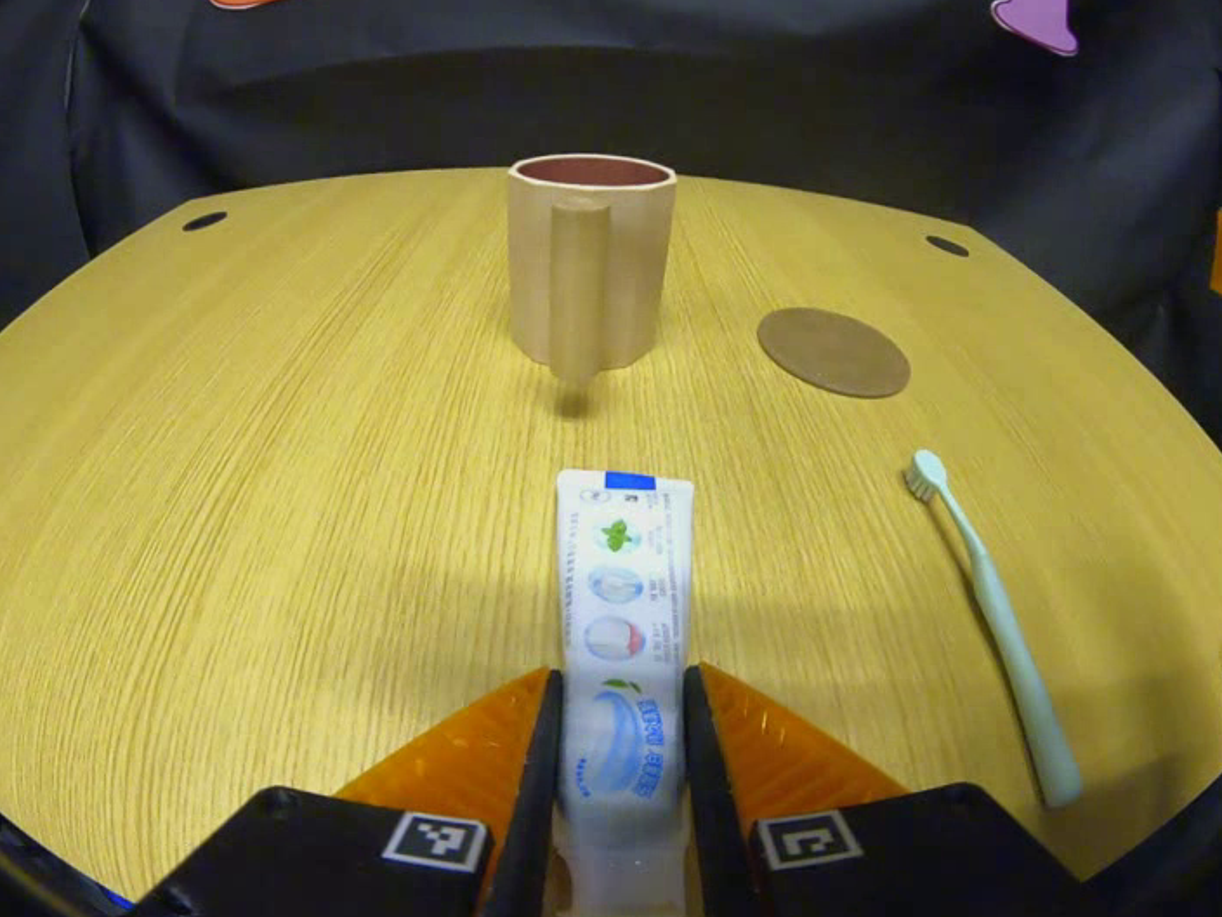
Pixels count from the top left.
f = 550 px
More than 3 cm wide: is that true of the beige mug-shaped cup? Yes
